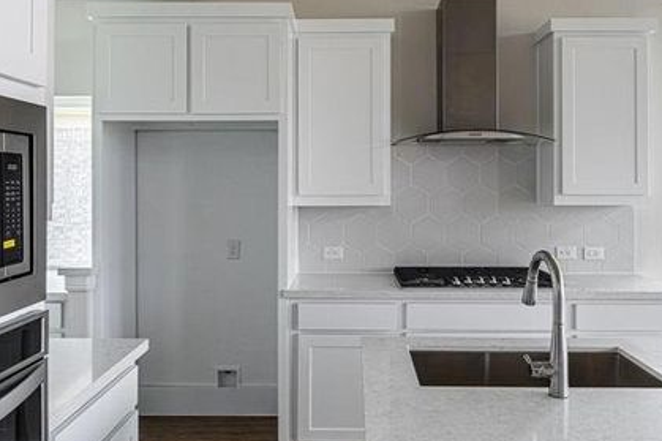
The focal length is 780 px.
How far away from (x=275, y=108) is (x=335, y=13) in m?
0.87

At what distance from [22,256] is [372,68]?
2880mm

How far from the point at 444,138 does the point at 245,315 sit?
155cm

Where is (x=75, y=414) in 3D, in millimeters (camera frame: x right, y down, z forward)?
(-596, 454, 1866)

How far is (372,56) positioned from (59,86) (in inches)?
72.4

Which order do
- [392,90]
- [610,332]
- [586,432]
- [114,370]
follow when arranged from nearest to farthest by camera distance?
[586,432] → [114,370] → [610,332] → [392,90]

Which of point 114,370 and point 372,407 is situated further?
point 114,370

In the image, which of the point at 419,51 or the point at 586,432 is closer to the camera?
the point at 586,432

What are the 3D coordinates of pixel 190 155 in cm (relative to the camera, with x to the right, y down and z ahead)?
(-81, -38, 456)

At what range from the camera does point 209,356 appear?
4580 millimetres

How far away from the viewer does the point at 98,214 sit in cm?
415

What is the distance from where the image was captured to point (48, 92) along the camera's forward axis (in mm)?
1946

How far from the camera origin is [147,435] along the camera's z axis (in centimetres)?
423

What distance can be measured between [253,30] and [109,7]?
29.1 inches

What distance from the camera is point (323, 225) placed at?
4513mm

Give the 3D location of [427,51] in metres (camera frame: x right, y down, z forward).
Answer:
(0.56, -0.98, 4.46)

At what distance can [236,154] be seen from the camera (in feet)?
14.9

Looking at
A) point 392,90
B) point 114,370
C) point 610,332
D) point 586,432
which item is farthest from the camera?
point 392,90

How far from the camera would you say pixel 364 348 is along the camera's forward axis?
236 cm

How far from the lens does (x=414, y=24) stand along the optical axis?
4.46m

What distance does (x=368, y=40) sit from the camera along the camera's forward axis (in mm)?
4098

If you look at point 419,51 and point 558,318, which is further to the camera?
point 419,51

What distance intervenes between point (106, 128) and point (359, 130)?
4.41 ft
